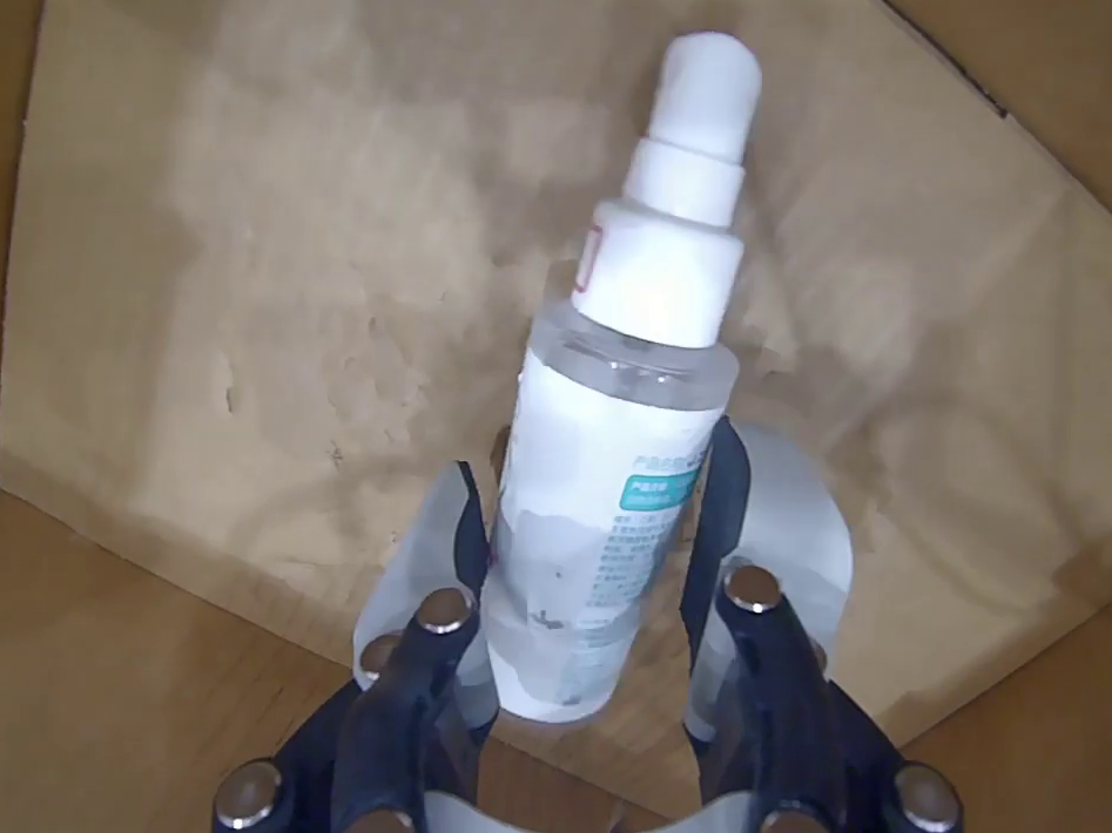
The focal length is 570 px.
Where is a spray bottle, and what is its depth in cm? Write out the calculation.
Position in the image: (627, 378)
Opposite edges: (529, 340), (723, 412)
Apparent size = √((723 − 529)² + (412 − 340)²) = 207 px
Physical size ≈ 3.5 cm
Depth = focal length × physical size ÷ apparent size = 570 × 3.5 ÷ 207 = 9.6 cm
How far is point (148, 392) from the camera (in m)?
0.145
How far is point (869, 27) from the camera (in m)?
0.100
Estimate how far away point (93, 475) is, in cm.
15.8
